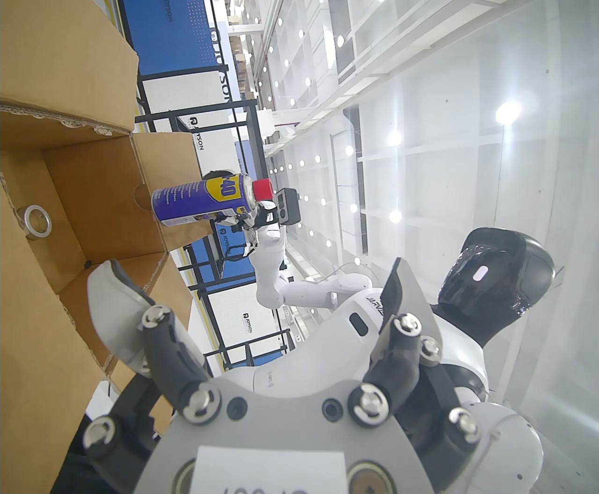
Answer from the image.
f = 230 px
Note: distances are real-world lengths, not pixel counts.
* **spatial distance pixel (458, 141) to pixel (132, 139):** 3.677 m.
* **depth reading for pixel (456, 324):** 0.473 m.
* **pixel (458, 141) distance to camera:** 2.773 m.
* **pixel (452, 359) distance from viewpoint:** 0.359 m.
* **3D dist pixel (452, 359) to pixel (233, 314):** 3.566 m.
